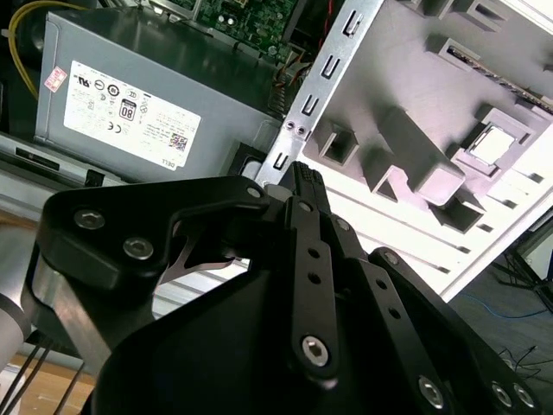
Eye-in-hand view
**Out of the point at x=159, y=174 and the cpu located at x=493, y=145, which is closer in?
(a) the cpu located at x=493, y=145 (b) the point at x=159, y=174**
(b) the point at x=159, y=174

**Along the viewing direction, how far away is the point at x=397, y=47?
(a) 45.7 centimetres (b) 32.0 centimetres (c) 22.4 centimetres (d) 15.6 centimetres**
(b) 32.0 centimetres

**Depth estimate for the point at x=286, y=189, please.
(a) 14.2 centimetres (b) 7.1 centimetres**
(a) 14.2 centimetres

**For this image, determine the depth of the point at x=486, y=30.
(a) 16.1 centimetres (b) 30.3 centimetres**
(b) 30.3 centimetres

